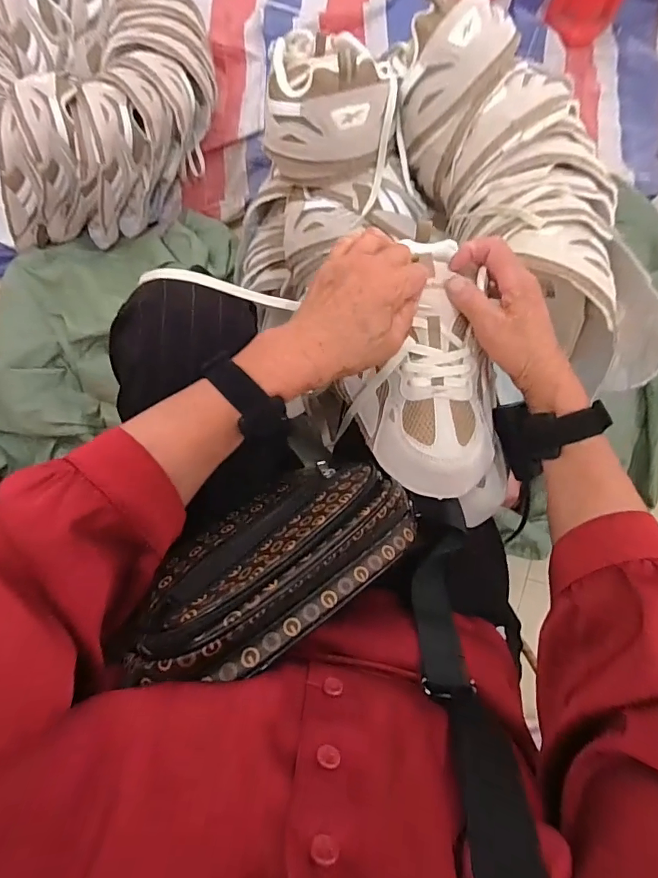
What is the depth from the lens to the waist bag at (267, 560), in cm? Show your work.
Opposite edges: (123, 686), (385, 474)
Real size parallel to the image plane ≈ 23.0 cm
Apparent size = sqrt((385 - 123)^2 + (686 - 474)^2) = 337 px
Focal length ≈ 460 px
Distance = focal length * real size / apparent size = 460 * 23.0 / 337 = 31.4 cm
